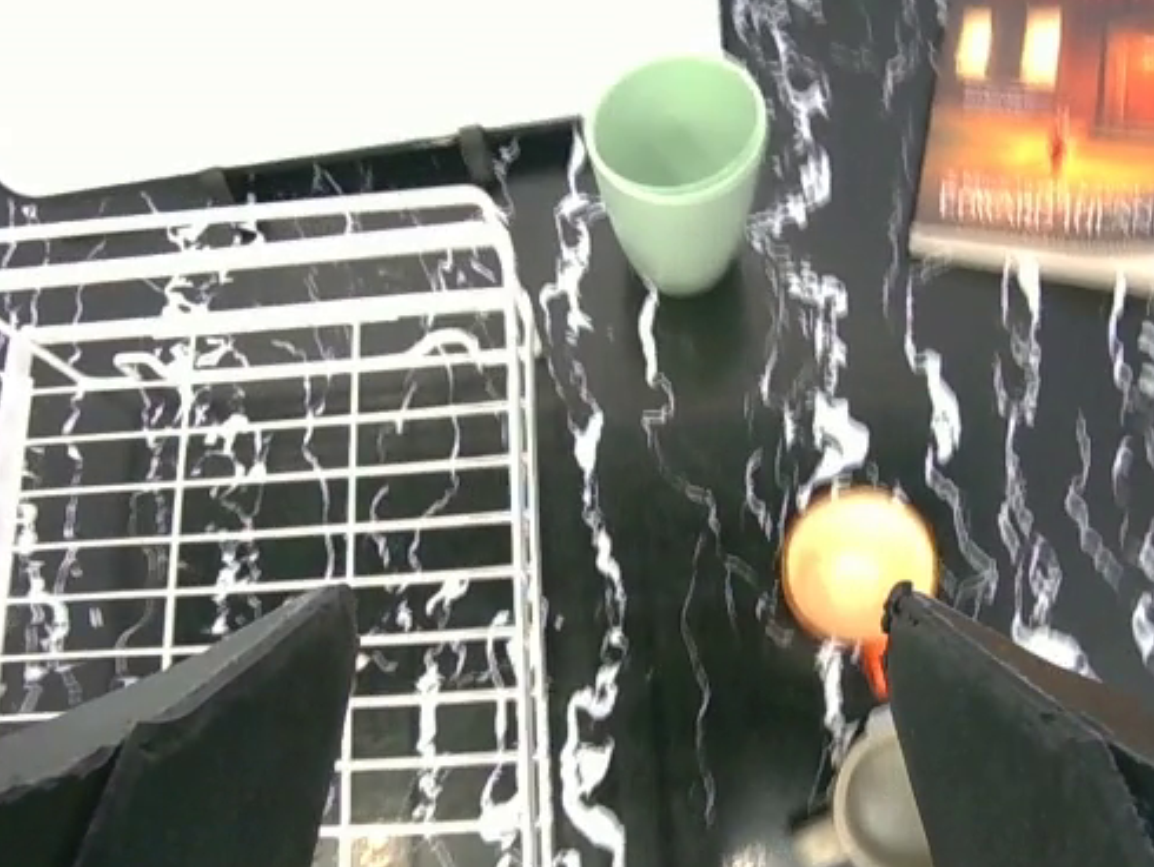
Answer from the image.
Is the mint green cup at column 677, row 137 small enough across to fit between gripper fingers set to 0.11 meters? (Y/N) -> Y
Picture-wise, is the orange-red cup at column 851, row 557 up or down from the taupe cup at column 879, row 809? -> up
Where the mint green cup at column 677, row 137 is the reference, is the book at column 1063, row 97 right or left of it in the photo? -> right
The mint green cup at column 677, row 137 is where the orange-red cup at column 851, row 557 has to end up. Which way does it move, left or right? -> left
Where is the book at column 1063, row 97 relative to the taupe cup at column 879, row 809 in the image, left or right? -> right
